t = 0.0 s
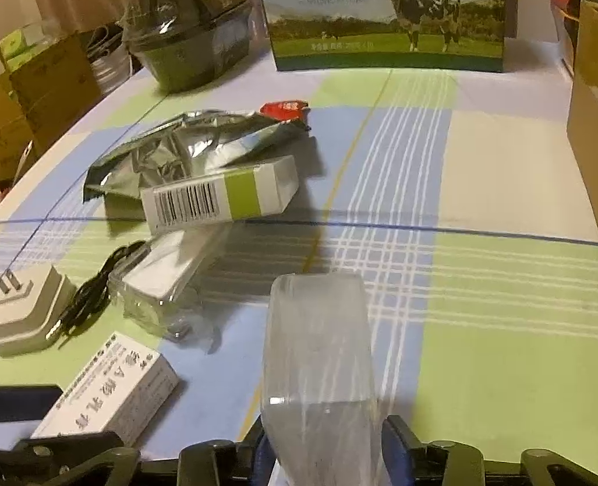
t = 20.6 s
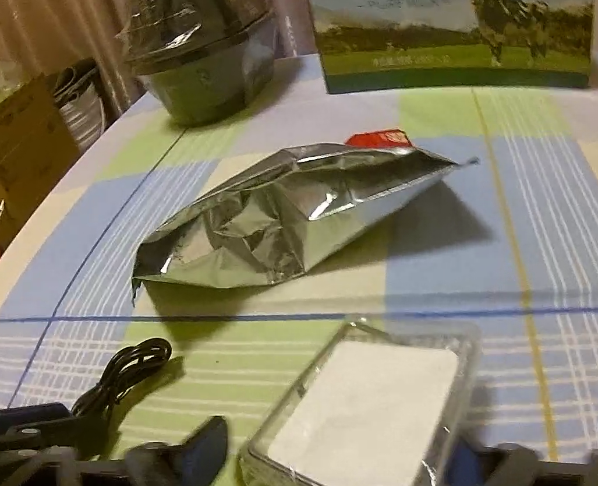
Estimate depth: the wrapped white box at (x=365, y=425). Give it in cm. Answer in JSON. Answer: {"value_cm": 12.4}
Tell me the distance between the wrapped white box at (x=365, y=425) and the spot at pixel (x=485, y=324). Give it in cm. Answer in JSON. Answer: {"value_cm": 8.6}
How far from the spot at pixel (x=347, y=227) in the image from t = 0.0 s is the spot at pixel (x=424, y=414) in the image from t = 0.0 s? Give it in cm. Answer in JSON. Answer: {"value_cm": 13.4}
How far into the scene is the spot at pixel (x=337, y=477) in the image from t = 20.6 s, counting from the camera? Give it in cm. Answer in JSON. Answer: {"value_cm": 11.4}
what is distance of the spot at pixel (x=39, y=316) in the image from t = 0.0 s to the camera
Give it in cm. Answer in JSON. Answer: {"value_cm": 24.3}
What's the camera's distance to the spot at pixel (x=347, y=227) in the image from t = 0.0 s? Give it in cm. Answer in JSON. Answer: {"value_cm": 27.7}
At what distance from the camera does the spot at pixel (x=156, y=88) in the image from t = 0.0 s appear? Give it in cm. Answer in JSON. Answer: {"value_cm": 56.4}
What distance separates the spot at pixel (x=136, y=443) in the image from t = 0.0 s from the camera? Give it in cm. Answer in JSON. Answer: {"value_cm": 18.7}
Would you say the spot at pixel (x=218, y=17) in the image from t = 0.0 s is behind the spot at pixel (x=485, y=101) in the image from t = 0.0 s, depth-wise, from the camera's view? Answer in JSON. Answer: {"value": true}
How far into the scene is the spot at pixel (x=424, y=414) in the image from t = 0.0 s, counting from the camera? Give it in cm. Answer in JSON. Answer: {"value_cm": 17.5}
